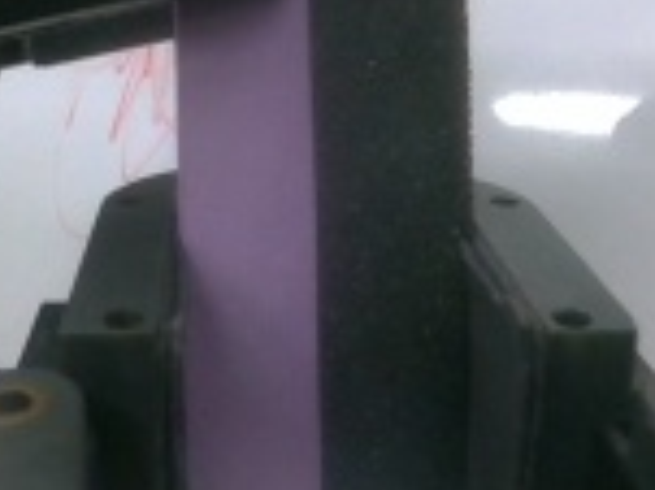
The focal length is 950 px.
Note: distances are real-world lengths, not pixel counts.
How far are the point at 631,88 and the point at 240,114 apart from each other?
0.127 meters

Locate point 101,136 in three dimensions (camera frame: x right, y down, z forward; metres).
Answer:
(-0.067, -0.032, 0.272)

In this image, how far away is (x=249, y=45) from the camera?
7.6cm

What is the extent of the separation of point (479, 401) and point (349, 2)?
3.5 centimetres

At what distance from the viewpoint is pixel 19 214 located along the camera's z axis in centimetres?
28.7

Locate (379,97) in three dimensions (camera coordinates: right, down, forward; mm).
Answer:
(4, -12, 80)

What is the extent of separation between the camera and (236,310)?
8.0 cm

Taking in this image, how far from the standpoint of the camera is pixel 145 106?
0.863 feet

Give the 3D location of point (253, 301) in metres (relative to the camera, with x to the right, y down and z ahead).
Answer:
(-0.006, 0.005, 0.079)

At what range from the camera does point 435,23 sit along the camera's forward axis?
0.264 feet

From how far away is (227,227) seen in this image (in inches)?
3.07

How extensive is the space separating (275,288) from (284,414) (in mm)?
11

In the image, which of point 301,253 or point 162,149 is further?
point 162,149

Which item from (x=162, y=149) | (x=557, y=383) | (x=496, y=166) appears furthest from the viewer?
(x=162, y=149)

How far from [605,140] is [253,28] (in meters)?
0.124

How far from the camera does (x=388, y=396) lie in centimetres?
8.2

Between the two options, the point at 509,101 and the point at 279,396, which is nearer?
the point at 279,396

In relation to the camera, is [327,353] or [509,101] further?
[509,101]

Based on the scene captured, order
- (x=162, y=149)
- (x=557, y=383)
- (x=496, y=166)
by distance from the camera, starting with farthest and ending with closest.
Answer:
(x=162, y=149) → (x=496, y=166) → (x=557, y=383)

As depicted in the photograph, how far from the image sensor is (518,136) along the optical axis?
0.196 metres

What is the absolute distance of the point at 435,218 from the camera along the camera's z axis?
83mm

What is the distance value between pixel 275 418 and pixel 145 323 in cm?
1.6
